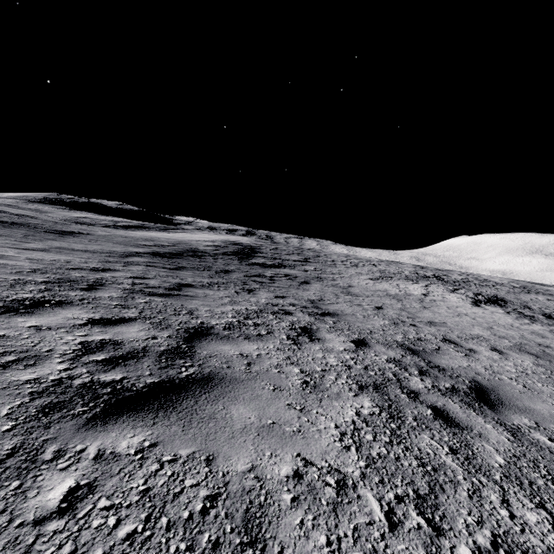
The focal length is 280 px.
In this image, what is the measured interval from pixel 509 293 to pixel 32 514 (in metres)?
32.0

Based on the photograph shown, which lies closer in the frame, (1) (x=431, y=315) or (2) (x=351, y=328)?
(2) (x=351, y=328)

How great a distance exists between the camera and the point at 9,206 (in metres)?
32.2

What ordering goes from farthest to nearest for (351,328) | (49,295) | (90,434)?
(351,328), (49,295), (90,434)

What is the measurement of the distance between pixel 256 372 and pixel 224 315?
7.98 ft

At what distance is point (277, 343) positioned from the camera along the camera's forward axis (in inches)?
166

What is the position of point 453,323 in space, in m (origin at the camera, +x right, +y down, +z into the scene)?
(6.21, 1.63, 9.76)

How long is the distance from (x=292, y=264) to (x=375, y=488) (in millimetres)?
19010

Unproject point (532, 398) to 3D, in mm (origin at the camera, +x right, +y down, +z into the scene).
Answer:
(3766, 1791, 4078)

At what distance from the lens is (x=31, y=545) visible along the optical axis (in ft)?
3.46

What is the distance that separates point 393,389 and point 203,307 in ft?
12.3

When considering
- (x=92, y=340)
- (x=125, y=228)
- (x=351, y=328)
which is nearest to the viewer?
(x=92, y=340)

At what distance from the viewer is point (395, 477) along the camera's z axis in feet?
6.04

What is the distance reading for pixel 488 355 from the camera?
243 inches

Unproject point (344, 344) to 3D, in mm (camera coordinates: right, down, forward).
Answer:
(1189, 1189, 4848)

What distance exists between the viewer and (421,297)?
1623 centimetres

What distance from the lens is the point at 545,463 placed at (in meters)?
2.40

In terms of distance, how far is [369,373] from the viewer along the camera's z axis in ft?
12.1

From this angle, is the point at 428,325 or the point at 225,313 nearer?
the point at 225,313

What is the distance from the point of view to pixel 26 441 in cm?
152

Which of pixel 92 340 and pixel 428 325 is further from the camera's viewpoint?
pixel 428 325

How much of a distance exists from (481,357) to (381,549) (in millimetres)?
5970

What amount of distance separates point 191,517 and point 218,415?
0.82m
